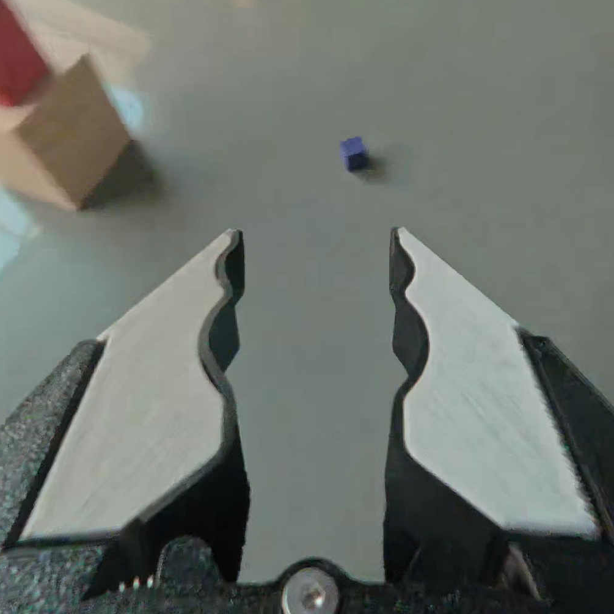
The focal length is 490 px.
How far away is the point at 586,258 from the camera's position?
195 millimetres

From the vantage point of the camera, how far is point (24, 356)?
205 mm

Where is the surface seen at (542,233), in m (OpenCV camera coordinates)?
(0.100, -0.032, 0.202)

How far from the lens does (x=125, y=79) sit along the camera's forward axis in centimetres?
27.6

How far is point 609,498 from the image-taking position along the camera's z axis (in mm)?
66

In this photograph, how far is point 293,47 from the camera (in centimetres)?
27.3

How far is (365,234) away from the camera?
212mm

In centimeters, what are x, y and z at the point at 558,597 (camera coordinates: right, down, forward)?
(2.9, 3.3, 5.6)

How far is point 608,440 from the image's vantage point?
0.074 meters

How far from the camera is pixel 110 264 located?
221 millimetres

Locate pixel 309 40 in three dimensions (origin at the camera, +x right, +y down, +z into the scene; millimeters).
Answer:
(2, -154, 275)

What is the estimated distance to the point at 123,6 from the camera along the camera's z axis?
308mm
